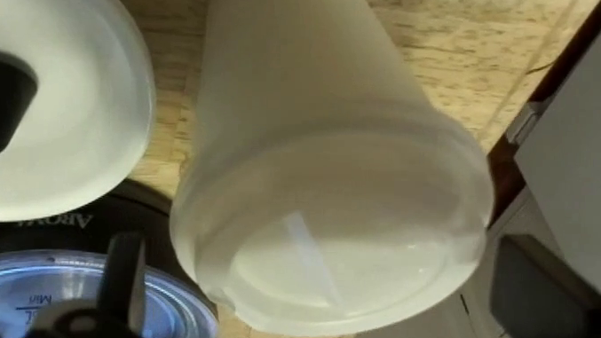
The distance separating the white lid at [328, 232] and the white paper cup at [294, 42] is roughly 2.4 inches.
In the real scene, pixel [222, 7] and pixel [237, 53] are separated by 1.7 inches, point to point.
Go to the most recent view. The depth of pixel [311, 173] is 5.7 inches.
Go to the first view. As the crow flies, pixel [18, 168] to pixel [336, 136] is 7.1 inches.
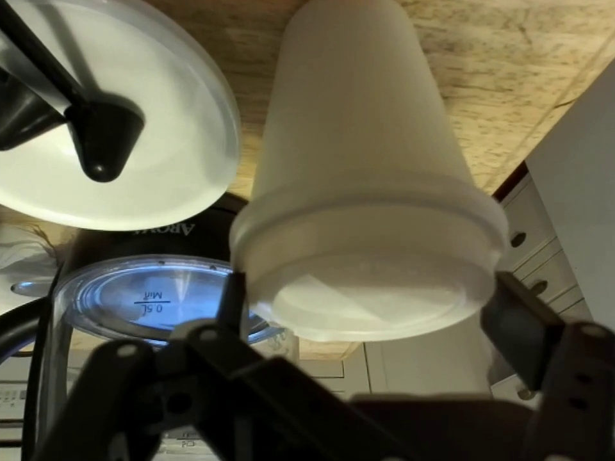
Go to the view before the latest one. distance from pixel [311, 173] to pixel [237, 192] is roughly 0.7 inches
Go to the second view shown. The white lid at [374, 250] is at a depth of 4.8 inches.
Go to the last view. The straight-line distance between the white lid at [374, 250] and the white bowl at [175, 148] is 6.2 inches.
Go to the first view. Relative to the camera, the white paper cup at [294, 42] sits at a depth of 7.1 inches.
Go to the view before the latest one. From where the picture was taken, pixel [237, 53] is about 7.5 inches away.
